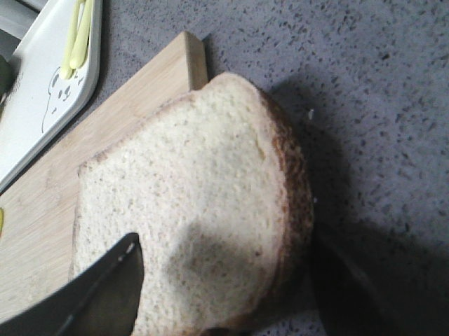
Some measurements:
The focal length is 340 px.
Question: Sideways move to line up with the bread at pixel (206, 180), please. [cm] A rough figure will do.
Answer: Left 1 cm

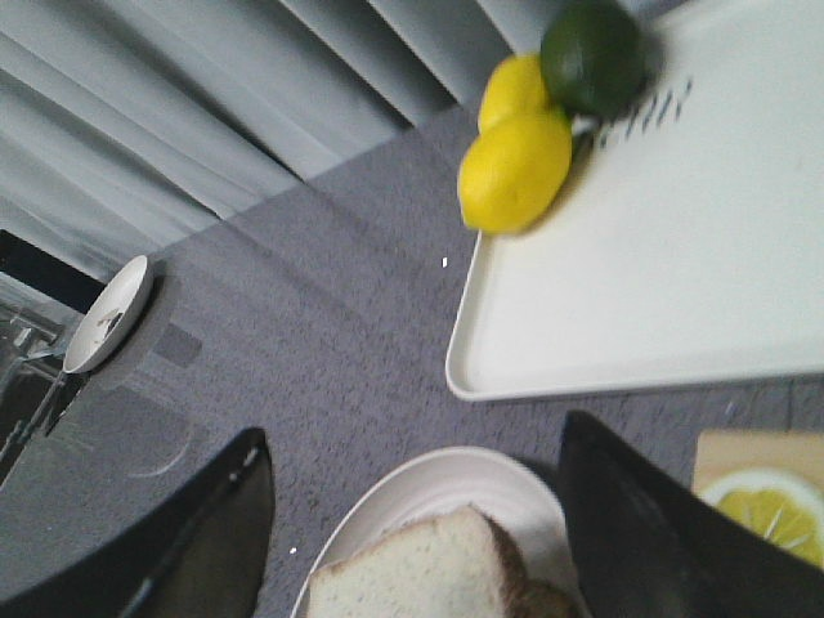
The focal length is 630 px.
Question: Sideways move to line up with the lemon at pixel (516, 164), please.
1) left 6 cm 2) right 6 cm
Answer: 2)

